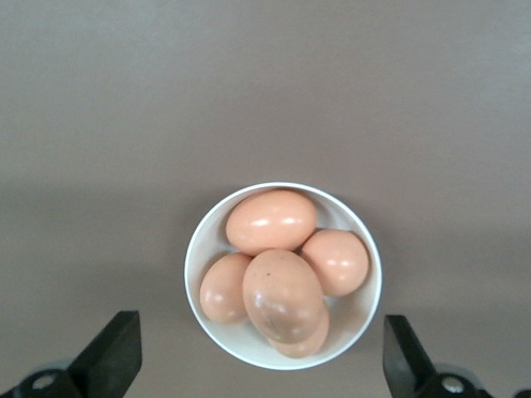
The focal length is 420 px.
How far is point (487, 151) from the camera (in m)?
0.277
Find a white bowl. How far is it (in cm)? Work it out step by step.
Position in the image: (352, 311)
Edges: (214, 207), (351, 345)
Size in pixels = √((351 − 214)² + (345 − 207)²) = 194 px
Real size ≈ 12.0 cm
Depth = focal length × real size ÷ size in pixels = 420 × 12.0 ÷ 194 = 26.0 cm
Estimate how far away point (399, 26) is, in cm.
27.0
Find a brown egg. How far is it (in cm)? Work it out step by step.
Position in the image: (336, 255)
Edges: (321, 231), (355, 289)
Size in pixels = √((355 − 321)² + (289 − 231)²) = 67 px
Real size ≈ 4.0 cm
Depth = focal length × real size ÷ size in pixels = 420 × 4.0 ÷ 67 = 25.1 cm
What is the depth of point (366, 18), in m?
0.271
